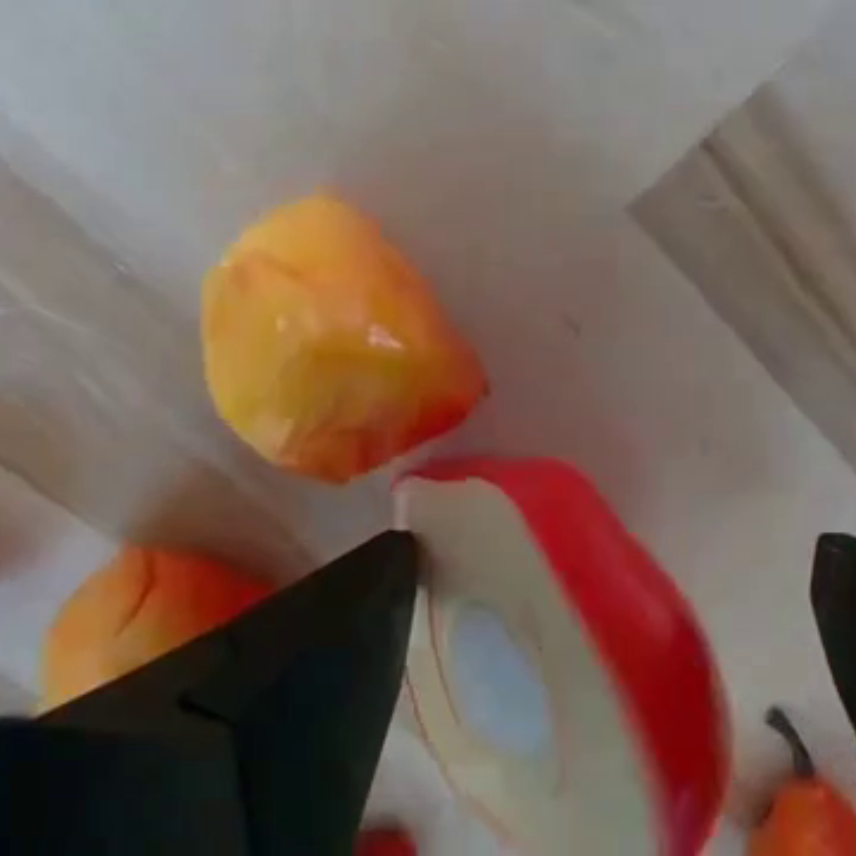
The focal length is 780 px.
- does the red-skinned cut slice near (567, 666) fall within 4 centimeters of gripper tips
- yep
